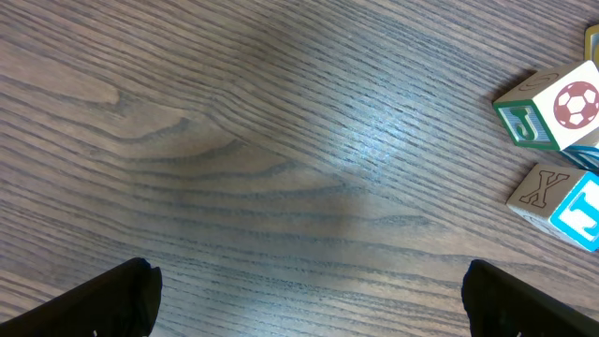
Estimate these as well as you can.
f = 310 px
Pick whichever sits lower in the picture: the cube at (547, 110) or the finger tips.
The finger tips.
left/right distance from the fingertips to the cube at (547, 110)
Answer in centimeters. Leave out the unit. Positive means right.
11.3
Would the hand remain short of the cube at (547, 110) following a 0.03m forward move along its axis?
Yep.
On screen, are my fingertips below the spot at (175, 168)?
Yep.
